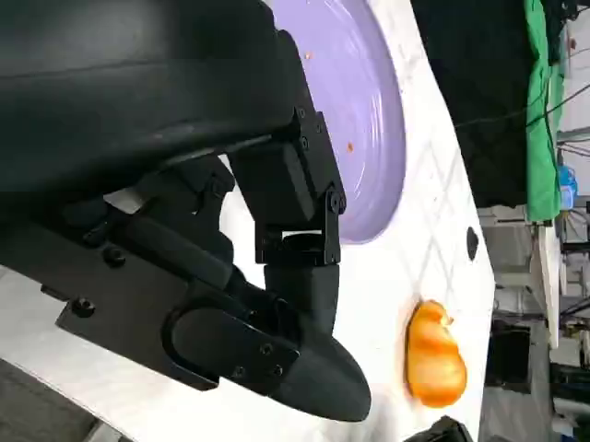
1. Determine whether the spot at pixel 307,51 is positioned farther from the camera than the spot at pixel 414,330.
no
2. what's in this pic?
A wrist-camera view of a black robot gripper over a white table, with a purple plate and an orange-brown bread-like item.
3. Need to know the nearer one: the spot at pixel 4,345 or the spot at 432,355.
the spot at pixel 4,345
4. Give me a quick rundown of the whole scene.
A black gripper reaches over a white table with a purple plate partly behind it. A shiny golden-orange item that looks like a bread roll sits on the table to the right. Past the table edge there's dark and green fabric and some background clutter.
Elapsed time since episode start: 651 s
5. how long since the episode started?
It's been 651 s since the episode started.
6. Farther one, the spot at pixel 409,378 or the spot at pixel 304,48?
the spot at pixel 409,378
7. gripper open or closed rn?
Looks at least partly open
